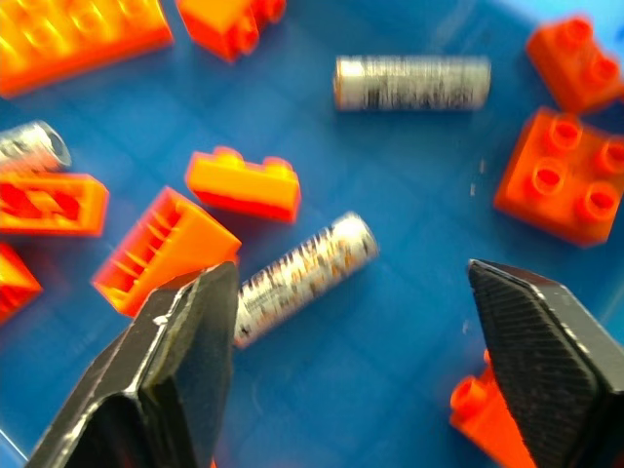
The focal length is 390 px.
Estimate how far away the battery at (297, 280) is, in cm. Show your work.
Physical size ≈ 1.5 cm
Opposite edges: (282, 257), (311, 300)
Size in the image = √((311 - 282)² + (300 - 257)²) = 52 px
Distance = focal length · physical size / size in the image = 390 · 1.5 / 52 = 11.2 cm
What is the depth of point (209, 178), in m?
0.110
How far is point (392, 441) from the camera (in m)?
0.105
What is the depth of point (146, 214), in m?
0.120
